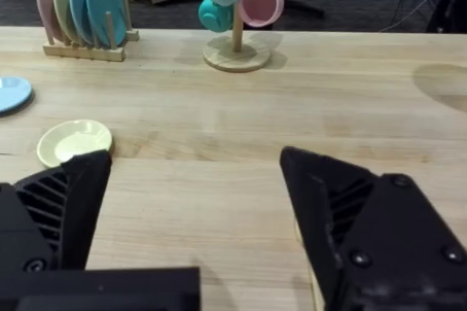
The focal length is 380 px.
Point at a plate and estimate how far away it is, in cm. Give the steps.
Pixel: (79, 137)
Edges: (37, 151), (108, 129)
Span in the image = √((108 − 37)² + (151 − 129)²) = 74 px
Physical span ≈ 7.7 cm
Depth = focal length × physical span / span in the image = 380 × 7.7 / 74 = 39.5 cm
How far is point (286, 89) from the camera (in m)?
0.501
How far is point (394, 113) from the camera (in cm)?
45.9
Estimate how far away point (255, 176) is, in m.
0.382
